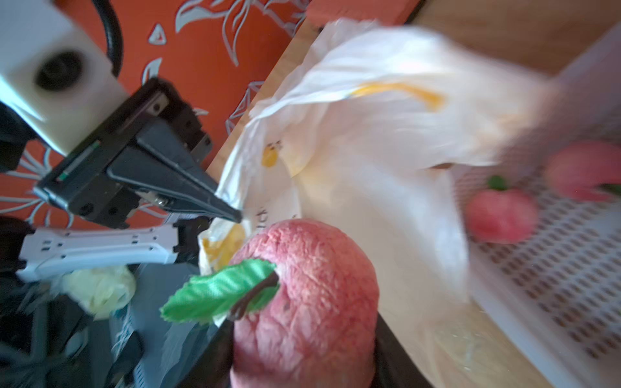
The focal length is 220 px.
Measured from the camera, the spot at pixel [80, 143] is 14 cm away.
The range from the camera to the spot at pixel [70, 251] is 34 cm.
Between the spot at pixel [218, 190] and the spot at pixel [70, 251], the distance is 37 cm.
